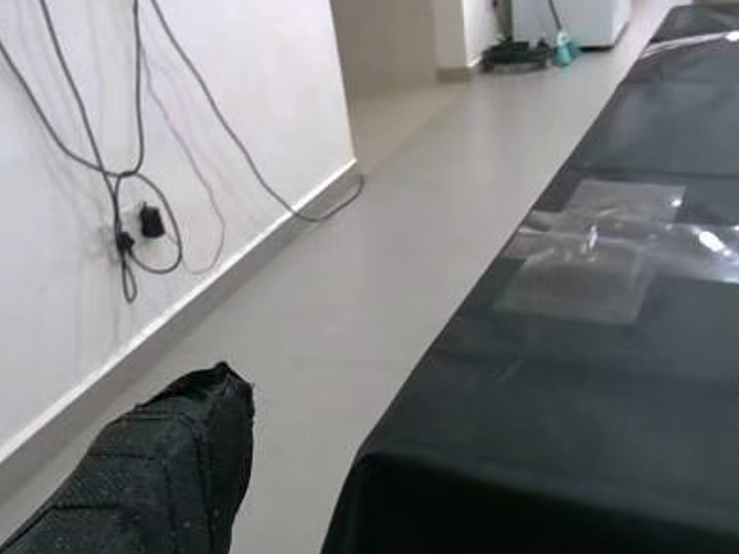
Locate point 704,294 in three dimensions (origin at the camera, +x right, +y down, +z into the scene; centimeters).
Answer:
(13.2, 0.7, 29.3)

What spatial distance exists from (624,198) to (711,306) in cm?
11.3

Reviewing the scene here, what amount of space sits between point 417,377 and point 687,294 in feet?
0.38

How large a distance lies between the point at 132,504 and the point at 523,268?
0.28 metres

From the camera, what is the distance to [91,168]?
4.468 ft

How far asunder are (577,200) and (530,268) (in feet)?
0.26

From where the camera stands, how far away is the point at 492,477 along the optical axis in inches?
8.61

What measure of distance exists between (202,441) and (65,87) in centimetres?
133.2

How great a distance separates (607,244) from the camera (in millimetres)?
340

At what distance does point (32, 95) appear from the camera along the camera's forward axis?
1.24 meters

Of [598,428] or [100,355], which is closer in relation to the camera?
[598,428]

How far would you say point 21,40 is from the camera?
1.21m

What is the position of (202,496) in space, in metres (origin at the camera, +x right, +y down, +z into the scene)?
(-0.018, 0.024, 0.085)

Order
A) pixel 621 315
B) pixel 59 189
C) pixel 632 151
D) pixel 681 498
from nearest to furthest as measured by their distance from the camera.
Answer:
pixel 681 498 < pixel 621 315 < pixel 632 151 < pixel 59 189

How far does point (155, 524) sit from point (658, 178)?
1.252 ft

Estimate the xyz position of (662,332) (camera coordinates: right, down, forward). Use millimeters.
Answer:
(107, 20, 272)

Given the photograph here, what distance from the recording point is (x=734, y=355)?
0.26 m

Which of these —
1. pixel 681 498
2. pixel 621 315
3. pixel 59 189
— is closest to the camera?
pixel 681 498

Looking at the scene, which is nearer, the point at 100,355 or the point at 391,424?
the point at 391,424

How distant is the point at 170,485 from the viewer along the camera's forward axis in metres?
0.08

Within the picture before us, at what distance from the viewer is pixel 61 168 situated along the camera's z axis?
4.269 feet

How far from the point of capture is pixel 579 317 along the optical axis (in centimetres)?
28.9

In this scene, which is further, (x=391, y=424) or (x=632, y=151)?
(x=632, y=151)
